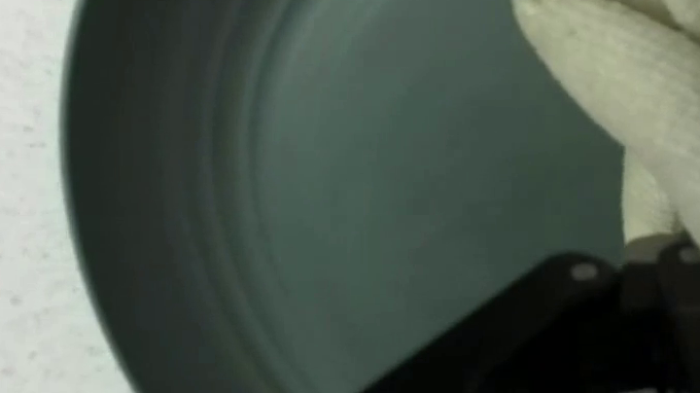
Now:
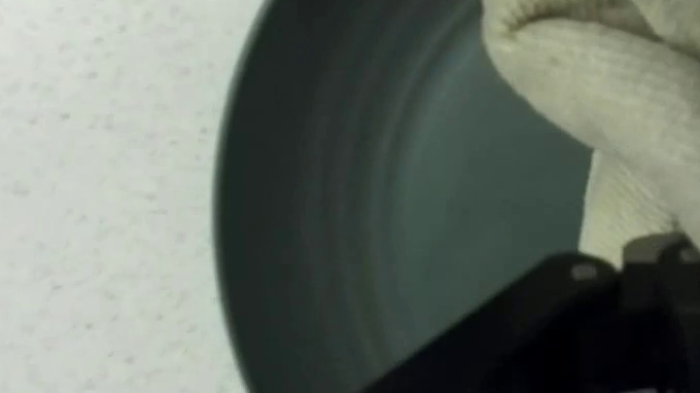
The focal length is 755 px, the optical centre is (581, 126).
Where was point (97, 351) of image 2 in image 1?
out of view
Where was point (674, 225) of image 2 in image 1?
moved
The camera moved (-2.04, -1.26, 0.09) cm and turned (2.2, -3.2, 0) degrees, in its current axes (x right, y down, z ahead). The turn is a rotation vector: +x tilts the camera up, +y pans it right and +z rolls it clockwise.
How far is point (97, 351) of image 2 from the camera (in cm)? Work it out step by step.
In image 1: out of view, so can't triangulate
Depth ≈ 26.7 cm
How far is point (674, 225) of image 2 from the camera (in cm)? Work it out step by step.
In image 1: it moved, so can't triangulate
Depth ≈ 14.6 cm
